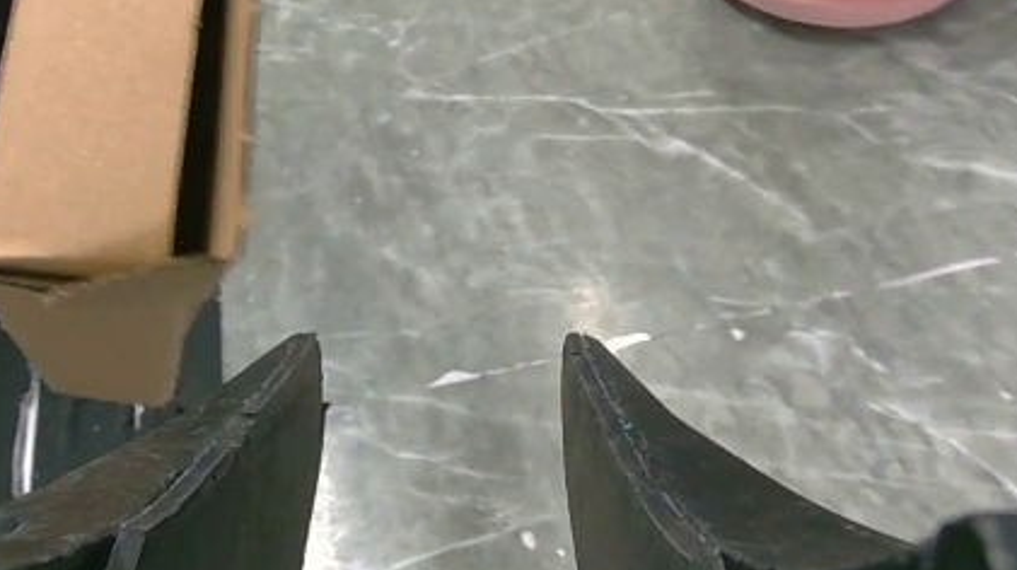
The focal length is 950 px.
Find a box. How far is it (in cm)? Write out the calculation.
Position in the image: (107, 233)
Edge pixels: (14, 6), (253, 42)
Apparent size = √((253 - 14)² + (42 - 6)²) = 242 px
Physical size ≈ 3.8 cm
Depth = focal length · physical size / apparent size = 950 · 3.8 / 242 = 14.9 cm
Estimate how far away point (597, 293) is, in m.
0.485
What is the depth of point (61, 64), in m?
0.149
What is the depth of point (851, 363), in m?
0.448
